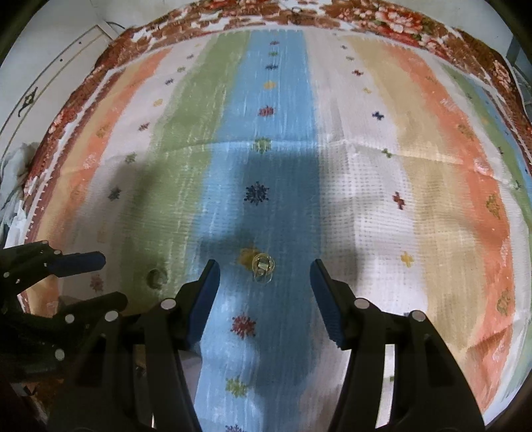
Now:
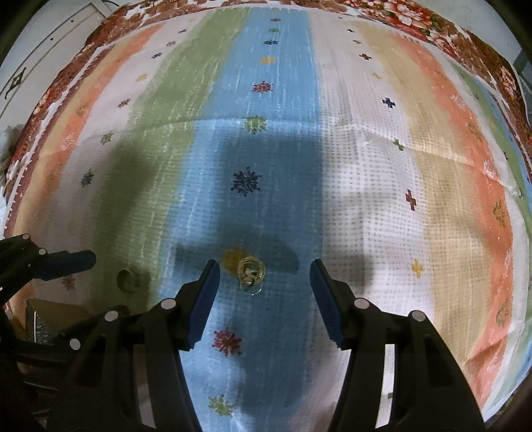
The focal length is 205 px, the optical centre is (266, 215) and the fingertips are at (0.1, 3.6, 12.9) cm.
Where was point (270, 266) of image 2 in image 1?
[278, 260]
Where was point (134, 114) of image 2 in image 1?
[154, 137]
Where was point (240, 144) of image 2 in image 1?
[250, 162]
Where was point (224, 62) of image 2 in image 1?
[231, 88]
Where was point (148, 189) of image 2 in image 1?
[173, 202]
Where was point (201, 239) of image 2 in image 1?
[221, 241]
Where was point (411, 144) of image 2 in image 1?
[399, 151]
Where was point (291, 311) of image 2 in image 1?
[297, 297]
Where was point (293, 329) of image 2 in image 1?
[298, 312]
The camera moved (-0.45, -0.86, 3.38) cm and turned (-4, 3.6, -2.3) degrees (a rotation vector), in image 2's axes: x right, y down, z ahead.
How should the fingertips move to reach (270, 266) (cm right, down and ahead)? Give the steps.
Same point in image 1: (278, 260)
Lens distortion: small
With the camera's turn undone = (278, 260) rotated by (4, -3.6, 2.3) degrees = (264, 245)
Parallax in y = 245 - 266 = -21 px
Pixels from centre = 245 - 215 = 30 px
Depth = (focal length × move down - pixels from centre × move ahead) / parallax = (205 × (-0.86) - 30 × 3.38) / (-21) = (-176.3 - 101.4) / (-21) = -277.7 / (-21) = 13.2 cm
Right of the camera = (x - centre x) × depth / focal length = (270 - 266) × 13.2 / 205 = 0.3 cm
Down from the camera = (y - centre y) × depth / focal length = (266 - 215) × 13.2 / 205 = 3.3 cm
Offset = (right, down, depth) - fingertips = (0.3, 3.3, 13.2) - (0.1, 3.6, 12.9) = (0.2, -0.3, 0.3) cm
Between the fingers? yes
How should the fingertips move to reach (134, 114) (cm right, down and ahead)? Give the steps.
Same point in image 1: (154, 137)
Lens distortion: too large to triangulate
Estimated depth ≈ 18.9 cm
Right of the camera ≈ -16.1 cm
Down from the camera ≈ -12.3 cm
Offset = (right, down, depth) - fingertips = (-16.1, -12.3, 18.9) - (0.1, 3.6, 12.9) = (-16.2, -15.9, 6.0) cm
Between the fingers? no
